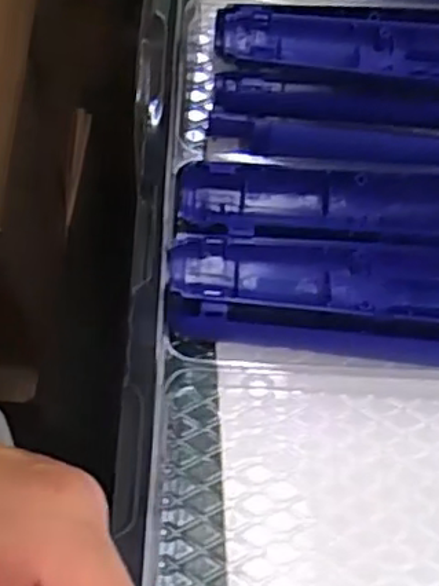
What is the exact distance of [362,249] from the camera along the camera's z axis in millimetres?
349

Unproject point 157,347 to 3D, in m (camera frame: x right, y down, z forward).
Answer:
(-0.026, 0.022, 0.332)

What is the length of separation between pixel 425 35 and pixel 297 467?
9.01 inches

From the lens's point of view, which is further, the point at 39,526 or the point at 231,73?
the point at 231,73

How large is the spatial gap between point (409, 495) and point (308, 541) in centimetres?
4.8

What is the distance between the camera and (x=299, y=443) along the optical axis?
1.121ft

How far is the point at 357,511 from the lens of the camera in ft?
1.102

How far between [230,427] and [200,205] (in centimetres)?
10.5

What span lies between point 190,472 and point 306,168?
0.150 meters

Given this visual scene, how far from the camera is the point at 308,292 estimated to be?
35.3 cm

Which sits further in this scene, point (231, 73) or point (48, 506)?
point (231, 73)

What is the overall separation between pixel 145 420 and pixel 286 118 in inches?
6.41

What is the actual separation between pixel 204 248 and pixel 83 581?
0.540 feet

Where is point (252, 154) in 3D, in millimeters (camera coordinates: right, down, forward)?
(16, -67, 367)

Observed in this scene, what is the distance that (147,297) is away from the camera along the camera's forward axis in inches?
13.30

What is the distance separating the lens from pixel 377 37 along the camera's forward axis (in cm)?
39.2

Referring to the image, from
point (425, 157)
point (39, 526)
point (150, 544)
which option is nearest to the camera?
point (39, 526)

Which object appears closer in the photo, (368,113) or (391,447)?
(391,447)

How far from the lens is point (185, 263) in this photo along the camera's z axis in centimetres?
34.5

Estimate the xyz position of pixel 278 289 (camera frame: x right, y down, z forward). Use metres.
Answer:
(0.027, -0.002, 0.352)

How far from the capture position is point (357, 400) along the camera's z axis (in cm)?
35.1

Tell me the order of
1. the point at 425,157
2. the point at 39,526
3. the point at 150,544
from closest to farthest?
the point at 39,526 < the point at 150,544 < the point at 425,157

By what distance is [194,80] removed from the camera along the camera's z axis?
0.400m
